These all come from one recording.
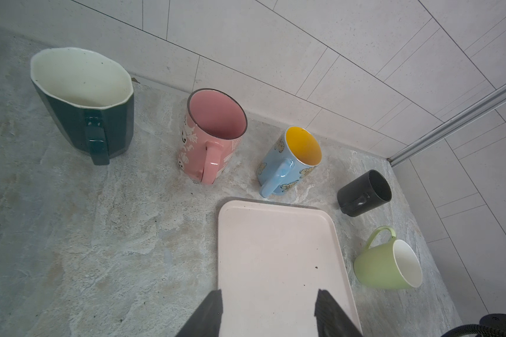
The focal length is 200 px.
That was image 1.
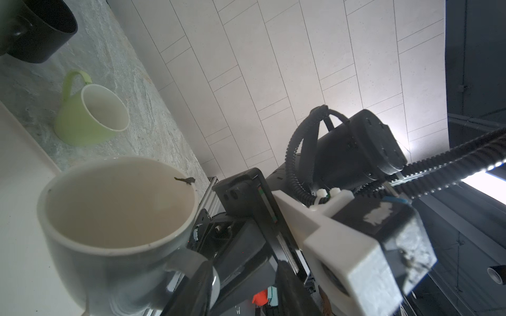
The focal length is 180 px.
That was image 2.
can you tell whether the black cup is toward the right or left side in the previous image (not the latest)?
right
